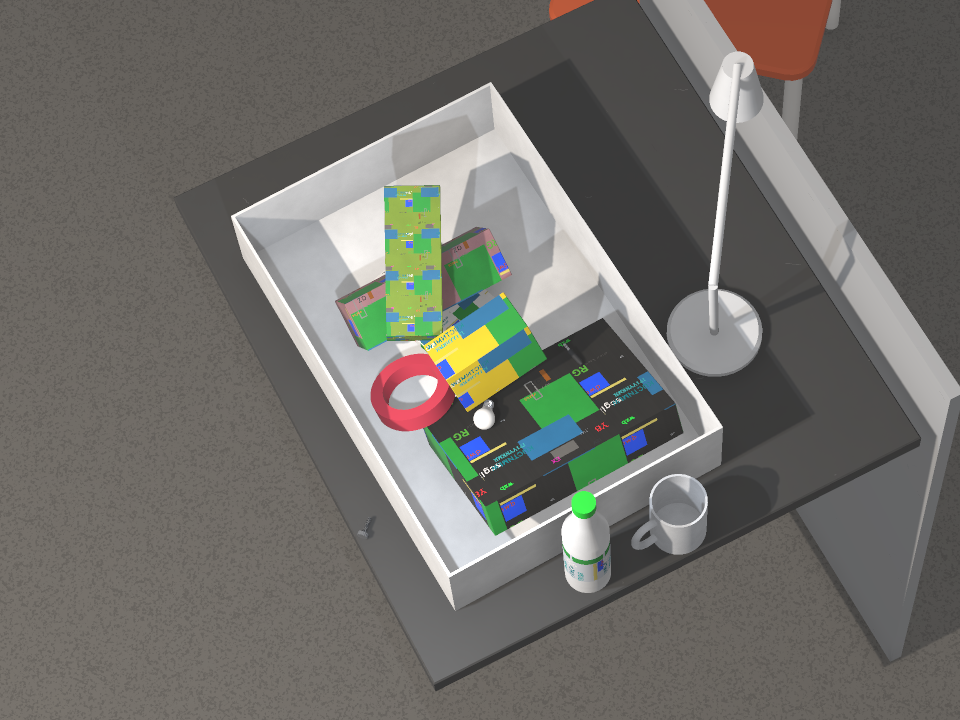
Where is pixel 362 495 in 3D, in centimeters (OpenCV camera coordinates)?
(-15.5, 17.8, 360.9)

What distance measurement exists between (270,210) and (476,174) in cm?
30.2

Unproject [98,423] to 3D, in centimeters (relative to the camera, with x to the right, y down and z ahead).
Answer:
(-64.9, 10.8, 466.8)

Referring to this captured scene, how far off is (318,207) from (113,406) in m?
1.046

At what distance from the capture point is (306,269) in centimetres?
375.6

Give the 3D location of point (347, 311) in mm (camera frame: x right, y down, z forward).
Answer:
(-175, -64, 3623)

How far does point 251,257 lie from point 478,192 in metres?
0.338

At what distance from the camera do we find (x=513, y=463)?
11.458ft

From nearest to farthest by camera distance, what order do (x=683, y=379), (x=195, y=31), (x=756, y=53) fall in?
(x=683, y=379), (x=756, y=53), (x=195, y=31)

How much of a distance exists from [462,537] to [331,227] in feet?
1.636

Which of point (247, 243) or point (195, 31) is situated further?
point (195, 31)

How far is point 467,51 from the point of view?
4946 millimetres

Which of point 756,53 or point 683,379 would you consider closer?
point 683,379

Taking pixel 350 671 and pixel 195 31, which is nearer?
pixel 350 671

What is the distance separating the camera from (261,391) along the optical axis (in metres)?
4.676

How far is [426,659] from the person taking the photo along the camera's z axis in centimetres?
350.5

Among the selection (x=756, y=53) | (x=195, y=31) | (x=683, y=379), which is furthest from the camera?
(x=195, y=31)

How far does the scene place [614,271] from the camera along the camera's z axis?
3597 millimetres

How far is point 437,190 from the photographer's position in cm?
358.4

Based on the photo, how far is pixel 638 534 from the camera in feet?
11.424

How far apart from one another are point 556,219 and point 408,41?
128.7cm

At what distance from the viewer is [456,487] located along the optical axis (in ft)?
11.820

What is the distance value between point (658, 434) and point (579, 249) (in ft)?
1.086
